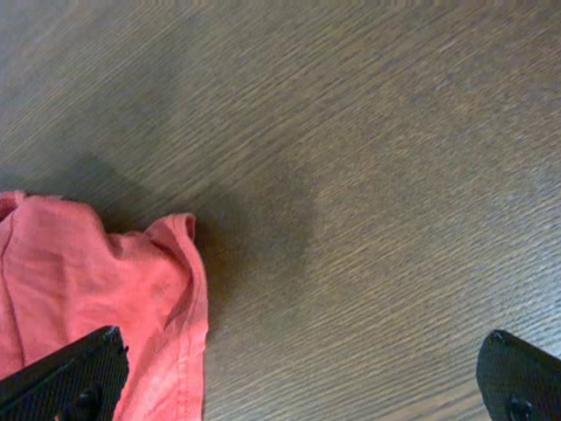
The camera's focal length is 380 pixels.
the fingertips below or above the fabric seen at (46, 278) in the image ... below
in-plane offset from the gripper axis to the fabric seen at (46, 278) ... left: 15 cm, down: 5 cm
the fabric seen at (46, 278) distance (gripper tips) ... 19 cm
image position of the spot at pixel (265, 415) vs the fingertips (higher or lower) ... lower
